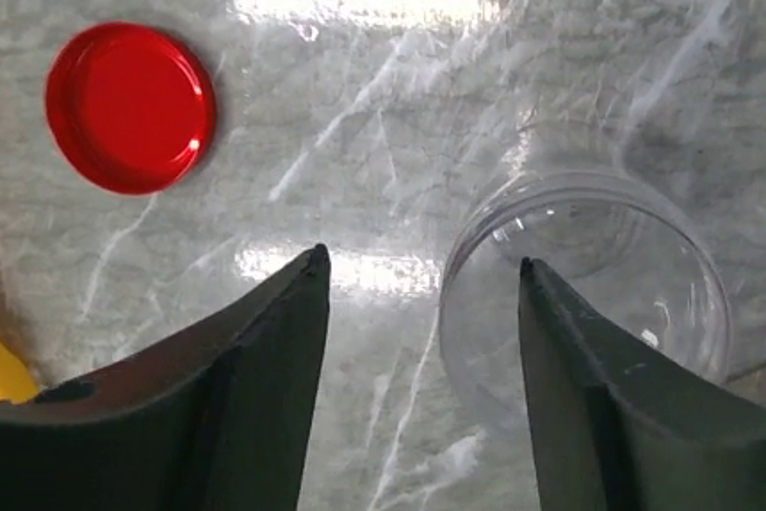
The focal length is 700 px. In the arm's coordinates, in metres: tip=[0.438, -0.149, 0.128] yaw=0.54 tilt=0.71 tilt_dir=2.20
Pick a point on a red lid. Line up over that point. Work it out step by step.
Red lid: pixel (130, 104)
Spot straight below the gripper: (464, 181)
Error right in the picture ≈ -0.131 m
Error up in the picture ≈ 0.027 m
Picture right, in the arm's axes = (cos(yaw), sin(yaw)) = (cos(0.54), sin(0.54)) = (0.858, 0.514)
Picture up, in the arm's axes = (-sin(yaw), cos(yaw)) = (-0.514, 0.858)
Move = error right · picture right + error up · picture up = -0.131 · (0.858, 0.514) + 0.027 · (-0.514, 0.858) = (-0.126, -0.044) m
New position = tip + move = (0.438, -0.149) + (-0.126, -0.044) = (0.312, -0.193) m
Distance to move = √((-0.126)² + (-0.044)²) = 0.133 m
Lined up already (within 0.02 m)? 0.133 ≥ 0.02, so no
